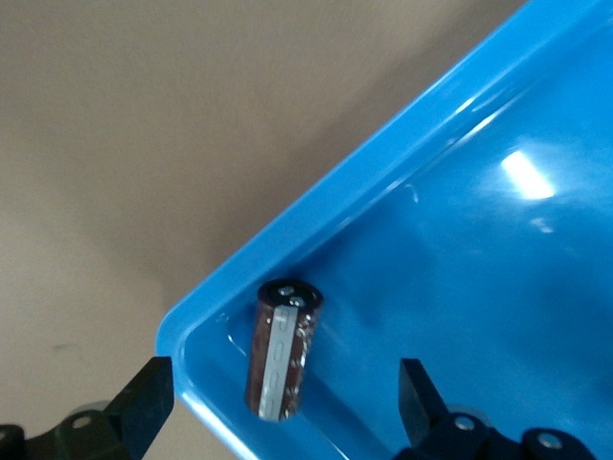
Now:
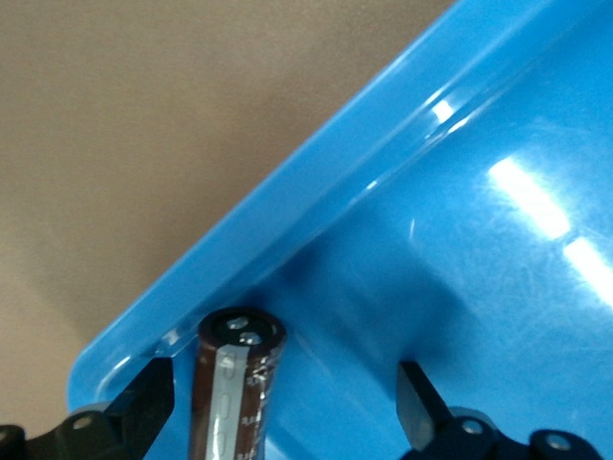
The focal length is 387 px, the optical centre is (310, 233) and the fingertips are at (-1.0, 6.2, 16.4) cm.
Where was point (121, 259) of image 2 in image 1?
[189, 242]
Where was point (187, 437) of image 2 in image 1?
[245, 377]
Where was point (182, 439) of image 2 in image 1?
[240, 381]
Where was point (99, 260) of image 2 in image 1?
[171, 242]
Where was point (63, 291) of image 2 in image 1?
[134, 261]
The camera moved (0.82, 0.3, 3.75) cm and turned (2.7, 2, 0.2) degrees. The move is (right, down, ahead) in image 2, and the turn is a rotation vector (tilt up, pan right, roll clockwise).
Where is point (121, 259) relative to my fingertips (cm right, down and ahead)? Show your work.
Match in image 1: (189, 242)
Lens distortion: small
Without the rotation = (189, 242) rotated by (-2.7, -2, -0.2) degrees = (174, 261)
Parallax in x = 174 - 121 = 53 px
Pixels from centre = 174 - 310 = -136 px
Depth = (focal length * move right - pixels from centre * move ahead) / parallax = (387 * 0.82 - (-136) * 3.75) / 53 = (317.34 - (-510)) / 53 = 827.34 / 53 = 15.6 cm
Right of the camera = (x - centre x) * depth / focal length = (121 - 310) * 15.6 / 387 = -7.6 cm
Down from the camera = (y - centre y) * depth / focal length = (259 - 233) * 15.6 / 387 = 1.0 cm
Offset = (right, down, depth) - fingertips = (-7.6, 1.0, 15.6) - (-1.0, 6.2, 16.4) = (-6.6, -5.2, -0.8) cm
Between the fingers? no
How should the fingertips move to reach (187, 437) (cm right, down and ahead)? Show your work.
Match in image 1: (245, 377)
Lens distortion: small
Without the rotation = (245, 377) rotated by (-2.7, -2, -0.2) degrees = (230, 399)
Parallax in x = 230 - 187 = 43 px
Pixels from centre = 230 - 310 = -80 px
Depth = (focal length * move right - pixels from centre * move ahead) / parallax = (387 * 0.82 - (-80) * 3.75) / 43 = (317.34 - (-300)) / 43 = 617.34 / 43 = 14.4 cm
Right of the camera = (x - centre x) * depth / focal length = (187 - 310) * 14.4 / 387 = -4.6 cm
Down from the camera = (y - centre y) * depth / focal length = (437 - 233) * 14.4 / 387 = 7.6 cm
Offset = (right, down, depth) - fingertips = (-4.6, 7.6, 14.4) - (-1.0, 6.2, 16.4) = (-3.6, 1.4, -2.0) cm
Between the fingers? maybe
